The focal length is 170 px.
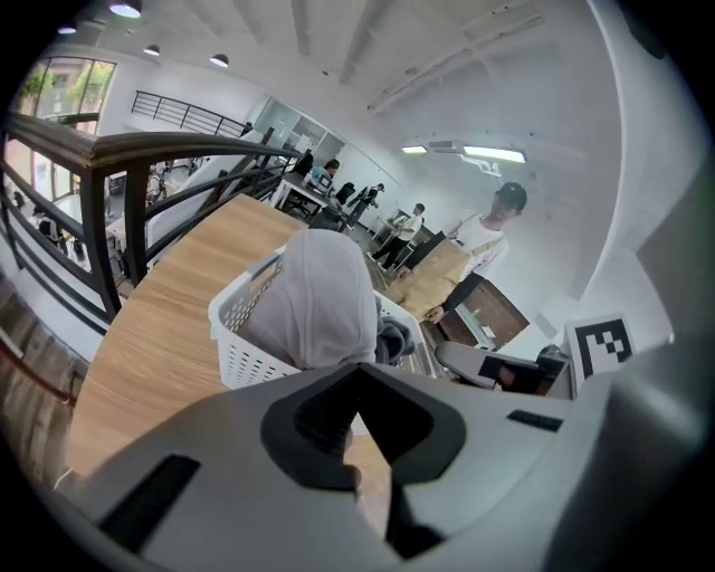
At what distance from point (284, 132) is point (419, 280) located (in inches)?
272.98

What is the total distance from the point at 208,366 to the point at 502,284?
11.650 feet

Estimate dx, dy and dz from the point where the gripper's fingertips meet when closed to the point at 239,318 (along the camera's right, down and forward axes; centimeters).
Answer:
(-17.2, -0.2, 9.5)

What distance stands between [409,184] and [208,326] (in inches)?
251.91

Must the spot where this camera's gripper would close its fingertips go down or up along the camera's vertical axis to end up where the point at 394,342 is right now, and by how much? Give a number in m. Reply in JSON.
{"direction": "down", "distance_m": 0.065}

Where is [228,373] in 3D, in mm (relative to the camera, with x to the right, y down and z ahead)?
(-179, 127, 184)

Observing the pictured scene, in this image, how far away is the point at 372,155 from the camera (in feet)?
15.471

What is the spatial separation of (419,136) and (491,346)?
16.742ft

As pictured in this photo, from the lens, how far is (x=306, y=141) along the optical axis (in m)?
4.854

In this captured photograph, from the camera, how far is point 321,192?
2.083 m

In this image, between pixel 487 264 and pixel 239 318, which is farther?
pixel 487 264

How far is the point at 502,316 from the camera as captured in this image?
2280 mm

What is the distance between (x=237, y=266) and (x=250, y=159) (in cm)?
537.8

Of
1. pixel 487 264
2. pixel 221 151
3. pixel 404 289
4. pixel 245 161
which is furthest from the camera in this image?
pixel 245 161

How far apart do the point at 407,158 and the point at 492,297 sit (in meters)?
4.915

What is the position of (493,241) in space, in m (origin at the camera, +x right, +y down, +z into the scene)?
(0.771, -0.230, 0.791)

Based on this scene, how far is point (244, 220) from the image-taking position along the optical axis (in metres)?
0.616

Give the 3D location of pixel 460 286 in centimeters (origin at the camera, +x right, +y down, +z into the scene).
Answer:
(61.2, 2.5, 90.5)

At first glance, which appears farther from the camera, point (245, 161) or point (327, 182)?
point (245, 161)

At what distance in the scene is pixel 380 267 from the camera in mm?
3806

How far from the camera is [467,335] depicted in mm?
2615

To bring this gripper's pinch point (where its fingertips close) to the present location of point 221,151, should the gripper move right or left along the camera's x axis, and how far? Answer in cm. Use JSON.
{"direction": "left", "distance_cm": 58.2}

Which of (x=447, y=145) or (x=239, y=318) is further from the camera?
(x=447, y=145)

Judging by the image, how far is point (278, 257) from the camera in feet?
0.833

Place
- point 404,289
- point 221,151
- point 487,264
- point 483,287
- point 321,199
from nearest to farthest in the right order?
point 221,151 < point 487,264 < point 404,289 < point 321,199 < point 483,287

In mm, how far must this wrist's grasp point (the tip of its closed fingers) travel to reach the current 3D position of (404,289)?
1039

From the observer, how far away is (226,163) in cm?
269.0
